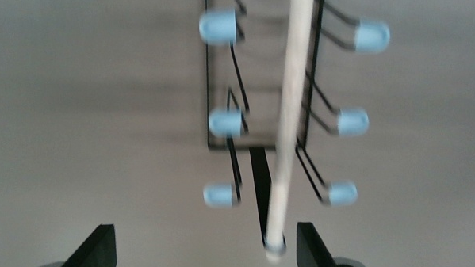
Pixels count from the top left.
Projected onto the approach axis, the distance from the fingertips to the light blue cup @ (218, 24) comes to 0.051 m.
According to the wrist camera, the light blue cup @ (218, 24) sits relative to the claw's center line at 0.117 m up.
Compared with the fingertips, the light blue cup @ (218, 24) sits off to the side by 0.005 m right.
